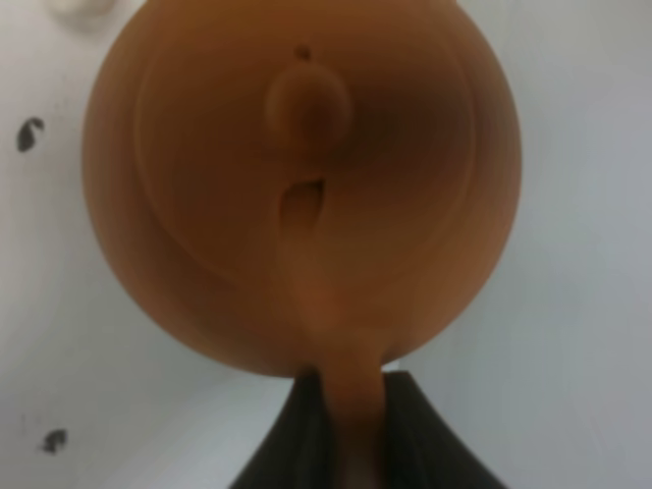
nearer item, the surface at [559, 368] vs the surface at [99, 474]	the surface at [99, 474]
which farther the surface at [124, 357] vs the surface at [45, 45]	the surface at [124, 357]
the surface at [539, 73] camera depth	29.5 cm
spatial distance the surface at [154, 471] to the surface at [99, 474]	2.3 cm
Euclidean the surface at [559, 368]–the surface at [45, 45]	28.8 cm
